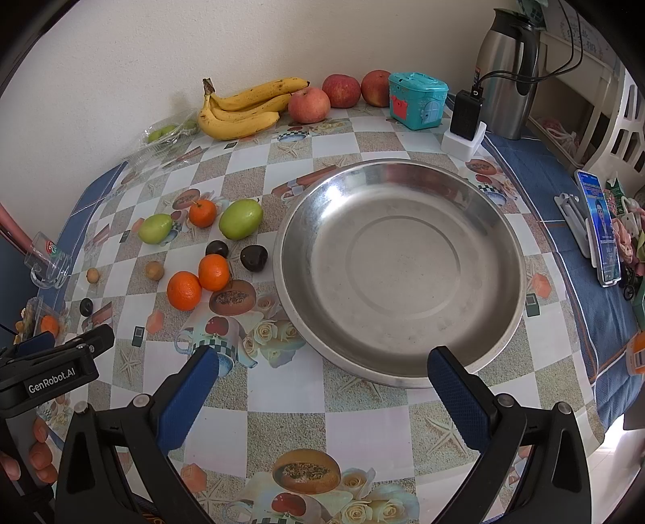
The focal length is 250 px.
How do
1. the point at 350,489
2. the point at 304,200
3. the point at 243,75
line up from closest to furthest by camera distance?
the point at 350,489 < the point at 304,200 < the point at 243,75

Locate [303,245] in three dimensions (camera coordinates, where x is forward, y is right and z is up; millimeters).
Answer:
(237, -17, 30)

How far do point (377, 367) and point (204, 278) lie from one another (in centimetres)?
17.3

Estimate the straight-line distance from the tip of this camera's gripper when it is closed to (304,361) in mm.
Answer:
78

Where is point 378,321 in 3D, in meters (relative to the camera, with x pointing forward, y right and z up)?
(0.205, 0.049, -0.038)

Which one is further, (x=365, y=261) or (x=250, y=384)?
(x=365, y=261)

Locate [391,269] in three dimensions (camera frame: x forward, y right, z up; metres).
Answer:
(0.227, 0.066, 0.007)

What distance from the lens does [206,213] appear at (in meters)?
0.270

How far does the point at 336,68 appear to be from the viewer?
0.382 meters

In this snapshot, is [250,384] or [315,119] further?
[315,119]

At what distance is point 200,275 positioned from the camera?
8.76 inches

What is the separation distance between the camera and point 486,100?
297 mm

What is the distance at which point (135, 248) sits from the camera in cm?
29.9

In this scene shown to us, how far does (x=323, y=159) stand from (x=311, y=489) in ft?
1.216

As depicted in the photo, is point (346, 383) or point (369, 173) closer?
point (346, 383)

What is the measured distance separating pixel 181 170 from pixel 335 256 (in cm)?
34.1

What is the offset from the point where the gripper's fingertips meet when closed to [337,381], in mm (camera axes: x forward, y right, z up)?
(58, 12, -48)

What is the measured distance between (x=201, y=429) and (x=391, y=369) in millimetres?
176

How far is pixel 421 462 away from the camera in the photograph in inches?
5.54

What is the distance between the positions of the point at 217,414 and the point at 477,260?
11.37 inches

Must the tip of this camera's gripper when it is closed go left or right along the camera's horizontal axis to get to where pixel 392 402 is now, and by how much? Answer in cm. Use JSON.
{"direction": "right", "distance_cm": 5.5}

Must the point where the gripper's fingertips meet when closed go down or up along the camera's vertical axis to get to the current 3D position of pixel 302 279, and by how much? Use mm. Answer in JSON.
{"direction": "up", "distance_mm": 34}

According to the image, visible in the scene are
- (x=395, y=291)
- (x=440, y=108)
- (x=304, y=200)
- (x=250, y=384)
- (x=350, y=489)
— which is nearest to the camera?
(x=350, y=489)

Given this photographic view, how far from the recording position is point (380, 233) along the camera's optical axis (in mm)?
247

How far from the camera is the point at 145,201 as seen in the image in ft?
1.140

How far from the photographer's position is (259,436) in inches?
6.68

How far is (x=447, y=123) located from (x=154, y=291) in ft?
1.752
